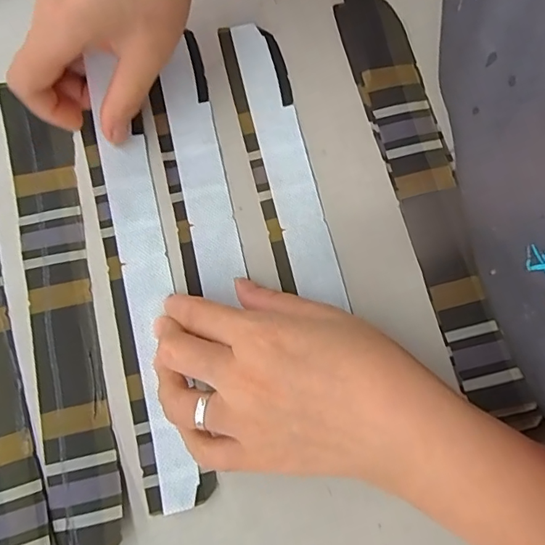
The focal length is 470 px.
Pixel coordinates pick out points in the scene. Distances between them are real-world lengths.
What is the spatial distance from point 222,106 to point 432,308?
0.564 feet

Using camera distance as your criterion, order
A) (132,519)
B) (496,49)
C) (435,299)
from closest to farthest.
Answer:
(496,49), (132,519), (435,299)

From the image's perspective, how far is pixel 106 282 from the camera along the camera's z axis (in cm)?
26.8

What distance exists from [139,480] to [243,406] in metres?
0.083

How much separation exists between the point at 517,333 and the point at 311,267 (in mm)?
108

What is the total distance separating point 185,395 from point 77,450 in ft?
0.249

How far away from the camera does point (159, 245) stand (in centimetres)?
27.2

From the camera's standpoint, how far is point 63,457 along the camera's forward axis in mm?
247

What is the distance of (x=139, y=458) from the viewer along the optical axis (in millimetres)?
252

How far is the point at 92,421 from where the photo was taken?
0.252 meters

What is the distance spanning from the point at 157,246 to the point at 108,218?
3.4 cm

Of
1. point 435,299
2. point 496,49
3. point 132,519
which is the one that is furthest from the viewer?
point 435,299

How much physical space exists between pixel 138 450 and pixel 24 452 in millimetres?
57

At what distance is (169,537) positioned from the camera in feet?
0.805

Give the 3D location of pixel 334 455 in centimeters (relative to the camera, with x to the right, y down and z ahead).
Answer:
(2.6, 7.6, 20.4)

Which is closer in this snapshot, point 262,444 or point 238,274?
point 262,444

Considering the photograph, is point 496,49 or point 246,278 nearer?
point 496,49

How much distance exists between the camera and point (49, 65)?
22.4cm

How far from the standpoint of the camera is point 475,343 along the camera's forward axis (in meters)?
0.261

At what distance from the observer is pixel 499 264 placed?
0.223m

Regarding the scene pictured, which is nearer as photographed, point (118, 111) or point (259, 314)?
point (259, 314)

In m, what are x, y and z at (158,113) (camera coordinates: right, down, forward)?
(-0.070, -0.098, 0.285)

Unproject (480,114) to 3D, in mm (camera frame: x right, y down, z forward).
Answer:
(93, -71, 211)
